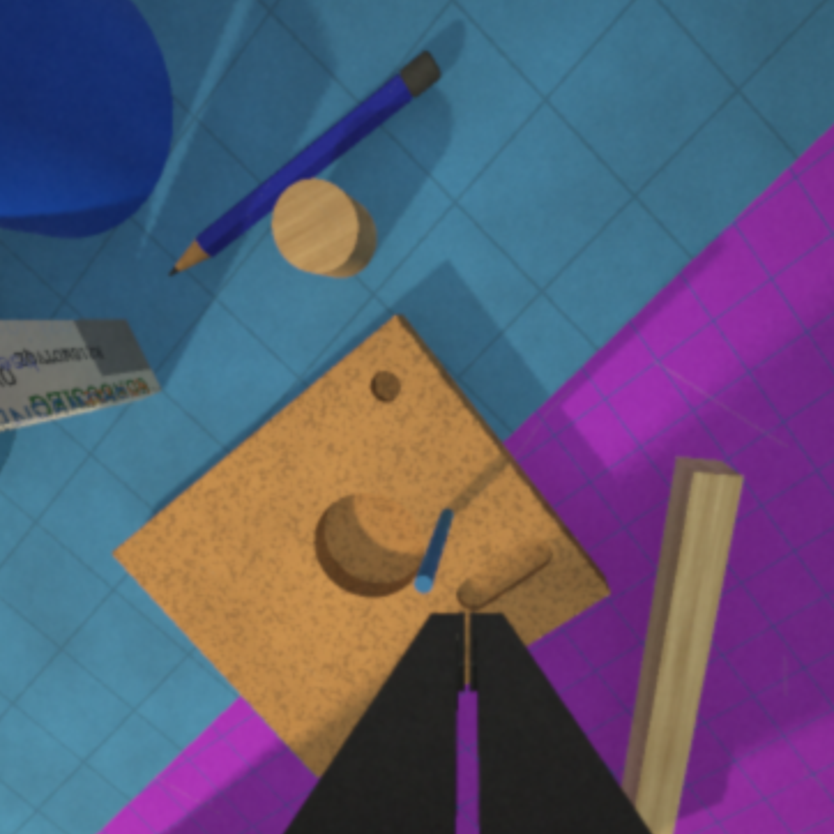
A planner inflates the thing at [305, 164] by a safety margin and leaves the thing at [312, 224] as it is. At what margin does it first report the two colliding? About 0.2 inches.
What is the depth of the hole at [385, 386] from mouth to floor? About 0.3 inches.
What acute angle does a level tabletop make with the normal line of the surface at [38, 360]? About 0 degrees.
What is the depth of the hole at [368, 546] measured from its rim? About 0.5 inches.
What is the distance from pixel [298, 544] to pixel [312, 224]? About 4.2 inches.
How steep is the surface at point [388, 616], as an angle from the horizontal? About 0 degrees.
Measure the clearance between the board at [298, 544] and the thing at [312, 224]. About 0.8 inches.
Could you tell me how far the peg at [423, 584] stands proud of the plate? About 2.1 inches.
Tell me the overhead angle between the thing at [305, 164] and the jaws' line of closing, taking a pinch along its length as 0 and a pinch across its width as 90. About 33 degrees.
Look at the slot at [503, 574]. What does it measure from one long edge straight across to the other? About 0.5 inches.
